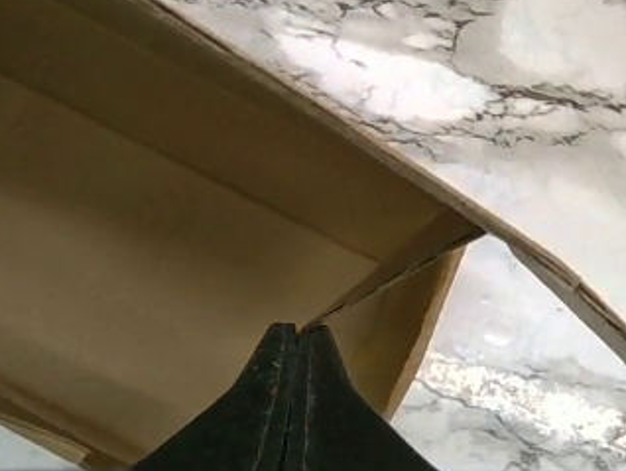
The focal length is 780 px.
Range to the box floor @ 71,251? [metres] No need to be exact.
0.25 metres
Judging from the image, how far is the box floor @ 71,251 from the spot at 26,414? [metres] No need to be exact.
0.05 metres
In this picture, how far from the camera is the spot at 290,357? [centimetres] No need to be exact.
13 centimetres
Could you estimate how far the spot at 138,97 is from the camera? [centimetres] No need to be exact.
23 centimetres
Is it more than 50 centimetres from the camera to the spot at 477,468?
no
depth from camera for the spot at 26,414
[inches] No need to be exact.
9 inches
